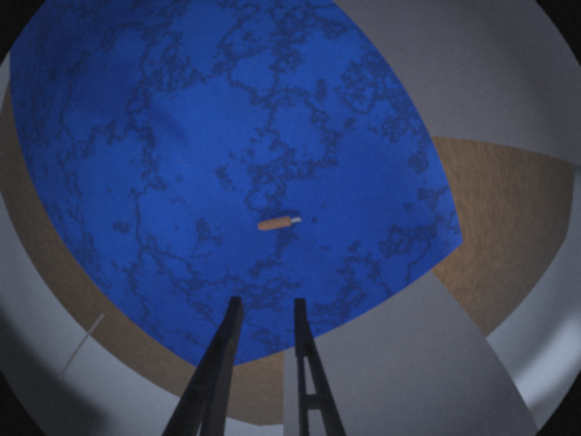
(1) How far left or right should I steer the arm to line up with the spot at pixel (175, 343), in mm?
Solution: left: 221 mm
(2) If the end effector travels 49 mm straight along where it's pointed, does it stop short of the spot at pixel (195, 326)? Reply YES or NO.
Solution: YES
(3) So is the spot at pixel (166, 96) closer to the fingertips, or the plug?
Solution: the plug
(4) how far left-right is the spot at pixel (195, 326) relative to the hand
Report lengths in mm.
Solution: left: 147 mm
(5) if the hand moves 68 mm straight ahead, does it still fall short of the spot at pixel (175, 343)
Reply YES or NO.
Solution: YES
